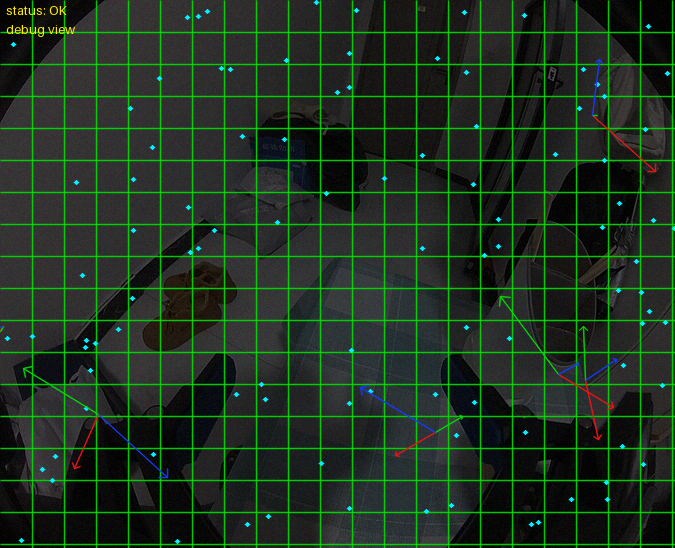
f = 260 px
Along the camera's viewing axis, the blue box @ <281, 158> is 108.6 centimetres out.
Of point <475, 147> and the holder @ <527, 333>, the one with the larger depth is point <475, 147>.
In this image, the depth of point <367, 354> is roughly 26.0 centimetres.
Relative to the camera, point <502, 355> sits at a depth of 20.0 centimetres.
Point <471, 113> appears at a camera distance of 165.8 centimetres.
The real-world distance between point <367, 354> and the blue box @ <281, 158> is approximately 110.2 centimetres.
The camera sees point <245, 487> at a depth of 14.6 centimetres.
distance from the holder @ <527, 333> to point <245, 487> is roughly 25.4 centimetres
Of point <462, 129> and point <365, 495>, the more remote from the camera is point <462, 129>.
